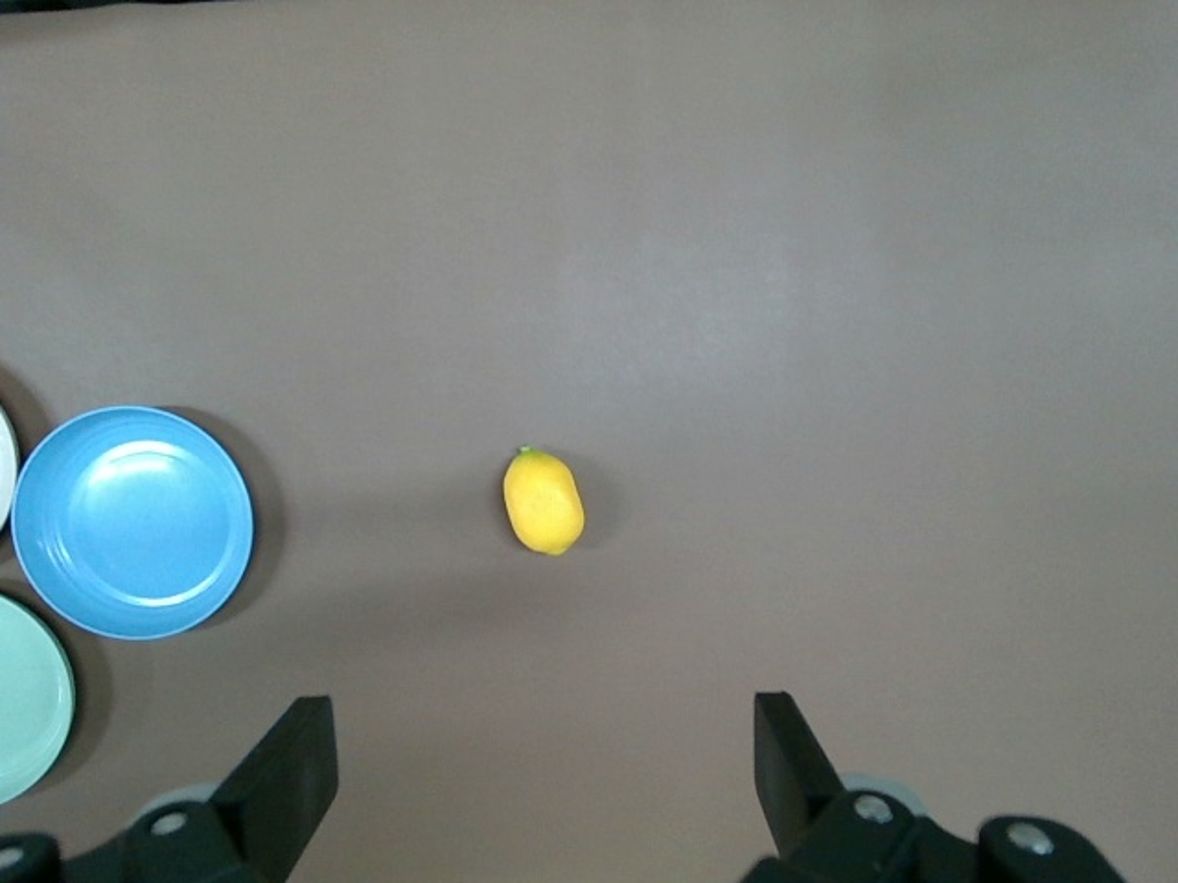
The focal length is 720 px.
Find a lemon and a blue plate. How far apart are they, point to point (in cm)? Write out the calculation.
Lemon: pixel (543, 503), depth ≈ 56.6 cm
Blue plate: pixel (135, 525), depth ≈ 60.0 cm
Difference in the image plane ≈ 35.1 cm
Depth difference = 60.0 − 56.6 = 3.4 cm
Total distance = √(difference in the image plane² + depth difference²) = √(35.1² + 3.4²) = 35.3 cm
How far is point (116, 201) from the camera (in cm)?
59.0
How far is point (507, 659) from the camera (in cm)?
63.0
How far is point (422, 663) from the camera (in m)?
0.628
